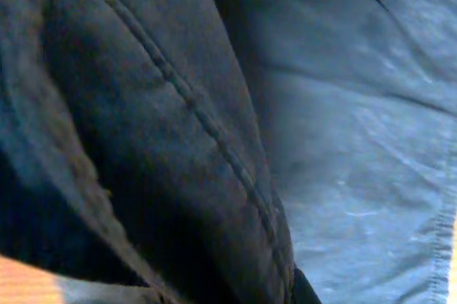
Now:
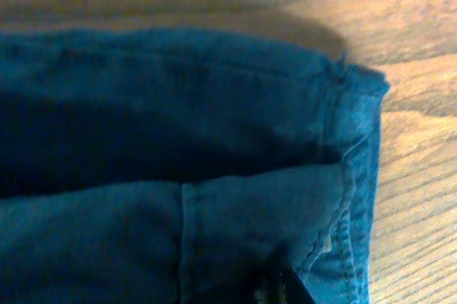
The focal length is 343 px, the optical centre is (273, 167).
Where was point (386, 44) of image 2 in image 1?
out of view
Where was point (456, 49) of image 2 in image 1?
out of view
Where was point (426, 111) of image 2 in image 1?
out of view
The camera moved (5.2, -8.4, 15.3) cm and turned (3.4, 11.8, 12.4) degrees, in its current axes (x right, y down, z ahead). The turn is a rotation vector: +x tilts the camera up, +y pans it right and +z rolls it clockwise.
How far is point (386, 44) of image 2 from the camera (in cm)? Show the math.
Match in image 1: out of view, so can't triangulate
Estimated depth ≈ 10.4 cm
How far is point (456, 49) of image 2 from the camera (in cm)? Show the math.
Match in image 1: out of view, so can't triangulate
Estimated depth ≈ 11.2 cm
